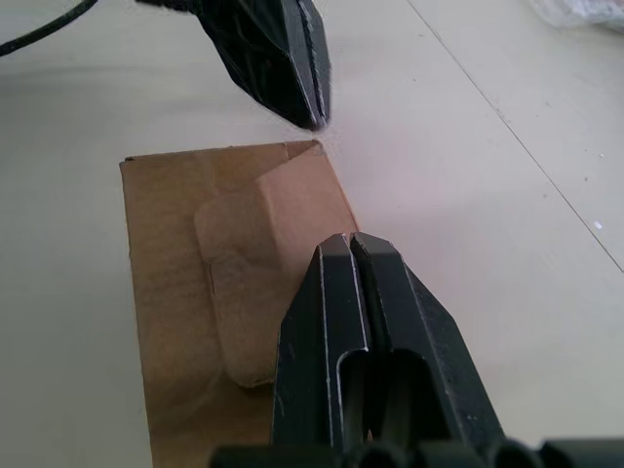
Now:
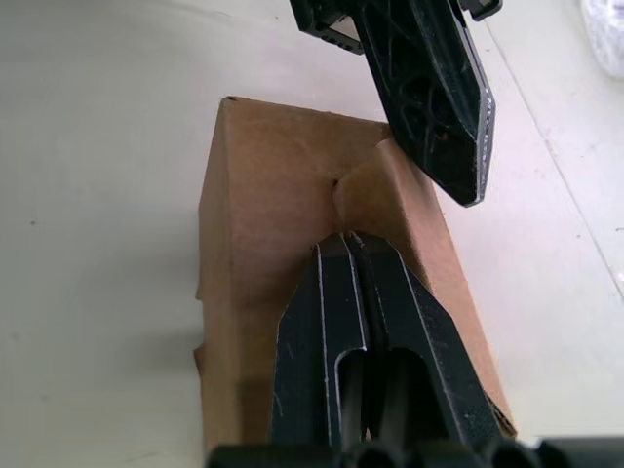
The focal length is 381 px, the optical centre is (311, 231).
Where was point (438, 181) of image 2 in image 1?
moved
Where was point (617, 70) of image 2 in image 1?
[562, 20]
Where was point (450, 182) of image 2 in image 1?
moved
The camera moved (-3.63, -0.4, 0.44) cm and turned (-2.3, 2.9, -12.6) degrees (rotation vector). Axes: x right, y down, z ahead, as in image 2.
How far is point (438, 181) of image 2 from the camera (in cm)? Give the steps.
Same point in image 1: it moved, so can't triangulate
Depth by eye ~ 10.9 cm
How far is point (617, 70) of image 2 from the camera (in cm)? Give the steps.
Same point in image 1: (562, 20)
Lens distortion: too large to triangulate
Depth by eye ~ 37.9 cm
